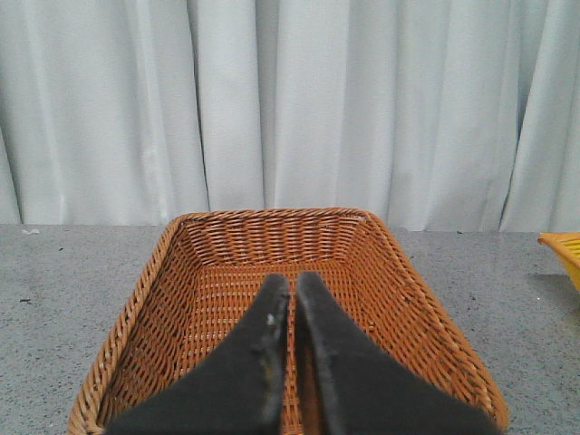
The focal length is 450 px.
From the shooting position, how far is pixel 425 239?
0.633m

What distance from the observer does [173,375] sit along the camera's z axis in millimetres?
346

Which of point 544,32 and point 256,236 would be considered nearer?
point 256,236

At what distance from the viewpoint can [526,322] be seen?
0.447m

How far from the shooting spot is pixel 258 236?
529 millimetres

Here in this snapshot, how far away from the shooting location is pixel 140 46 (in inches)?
22.73

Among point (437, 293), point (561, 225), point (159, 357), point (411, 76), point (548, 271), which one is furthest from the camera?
point (561, 225)

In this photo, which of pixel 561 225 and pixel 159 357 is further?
pixel 561 225

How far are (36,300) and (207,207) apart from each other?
0.253 metres

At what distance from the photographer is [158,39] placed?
1.840 ft

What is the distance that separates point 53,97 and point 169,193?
0.194m

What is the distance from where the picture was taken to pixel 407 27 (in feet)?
1.908

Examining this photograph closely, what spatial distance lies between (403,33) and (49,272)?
0.527 meters

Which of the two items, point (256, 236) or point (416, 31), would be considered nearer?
point (256, 236)

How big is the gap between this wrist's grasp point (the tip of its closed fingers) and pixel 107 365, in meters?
0.210

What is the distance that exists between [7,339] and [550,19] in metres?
0.690

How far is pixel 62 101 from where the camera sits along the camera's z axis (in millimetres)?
598

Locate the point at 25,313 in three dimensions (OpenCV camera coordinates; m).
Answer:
(-0.263, 0.113, 0.448)

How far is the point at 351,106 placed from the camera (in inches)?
23.77

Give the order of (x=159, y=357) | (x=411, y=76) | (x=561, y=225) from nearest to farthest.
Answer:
(x=159, y=357) < (x=411, y=76) < (x=561, y=225)

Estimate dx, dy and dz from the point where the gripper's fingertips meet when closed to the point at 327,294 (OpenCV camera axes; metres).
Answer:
(0.008, -0.013, -0.021)

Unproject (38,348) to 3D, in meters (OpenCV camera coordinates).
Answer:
(-0.220, 0.130, 0.394)

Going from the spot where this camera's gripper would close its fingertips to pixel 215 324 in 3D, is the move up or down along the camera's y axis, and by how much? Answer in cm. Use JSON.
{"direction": "down", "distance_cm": 8.1}

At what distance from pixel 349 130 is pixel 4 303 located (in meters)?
0.452

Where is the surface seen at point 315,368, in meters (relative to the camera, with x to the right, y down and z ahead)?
(0.004, 0.026, 0.068)

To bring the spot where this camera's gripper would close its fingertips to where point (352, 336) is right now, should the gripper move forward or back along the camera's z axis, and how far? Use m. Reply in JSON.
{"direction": "back", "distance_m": 0.038}

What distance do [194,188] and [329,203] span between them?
19.7 cm
